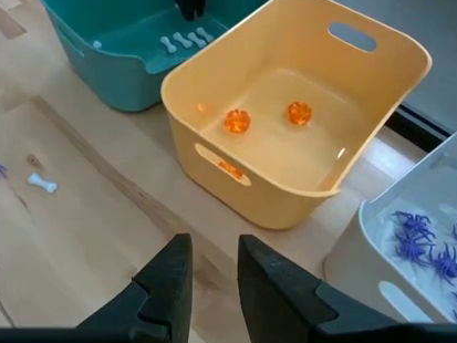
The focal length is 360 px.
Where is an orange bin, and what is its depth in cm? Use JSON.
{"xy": [309, 53], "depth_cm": 35.7}
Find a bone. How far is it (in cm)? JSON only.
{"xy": [37, 180], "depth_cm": 29.9}
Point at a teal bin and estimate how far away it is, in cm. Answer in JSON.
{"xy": [110, 28], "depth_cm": 39.6}
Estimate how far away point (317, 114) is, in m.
0.35
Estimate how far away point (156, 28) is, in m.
0.41
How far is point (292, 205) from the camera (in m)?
0.23
